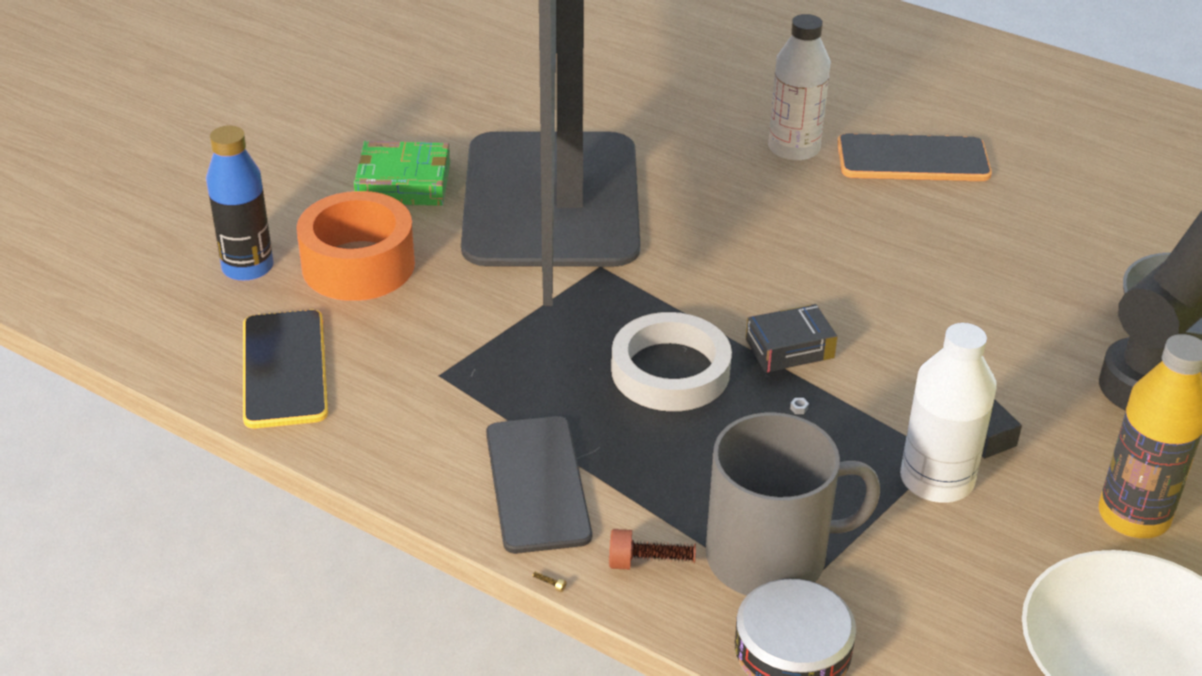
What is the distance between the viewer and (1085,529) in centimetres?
129.8

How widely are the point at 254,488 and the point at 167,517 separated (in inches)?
4.91

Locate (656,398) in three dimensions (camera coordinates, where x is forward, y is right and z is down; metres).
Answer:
(1.390, 0.047, 0.051)

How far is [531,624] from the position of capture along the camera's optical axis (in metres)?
2.155

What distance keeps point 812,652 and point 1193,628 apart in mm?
290

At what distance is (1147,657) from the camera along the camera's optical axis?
1.196 meters

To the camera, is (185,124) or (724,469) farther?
(185,124)

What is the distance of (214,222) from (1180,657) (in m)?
0.893

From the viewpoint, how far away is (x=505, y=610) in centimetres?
217.2

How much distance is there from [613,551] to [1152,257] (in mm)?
612

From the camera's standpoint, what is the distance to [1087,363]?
1.451 meters

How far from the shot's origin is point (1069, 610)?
122.0 centimetres

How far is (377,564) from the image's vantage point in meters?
2.231

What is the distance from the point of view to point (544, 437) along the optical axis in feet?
4.453

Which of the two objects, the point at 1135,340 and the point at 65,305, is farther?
the point at 65,305

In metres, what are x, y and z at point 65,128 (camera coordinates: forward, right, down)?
(1.717, -0.557, -0.218)

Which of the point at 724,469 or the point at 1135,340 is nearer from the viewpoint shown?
the point at 724,469
